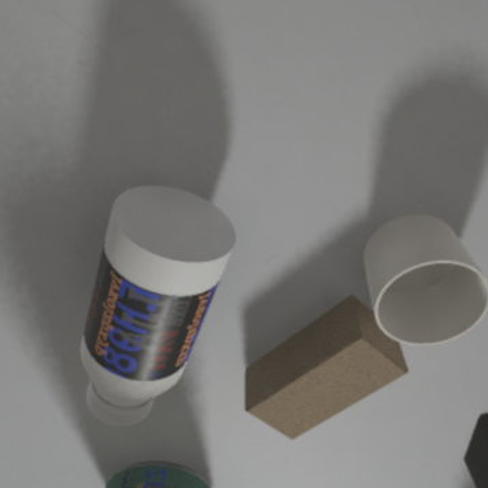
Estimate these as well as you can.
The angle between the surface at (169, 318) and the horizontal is 18°.
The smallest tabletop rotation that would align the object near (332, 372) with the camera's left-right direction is 46°.
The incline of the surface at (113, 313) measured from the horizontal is 34°.
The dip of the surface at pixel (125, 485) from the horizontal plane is 90°.
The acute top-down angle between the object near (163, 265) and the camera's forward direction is 18°.
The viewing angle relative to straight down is 35°.
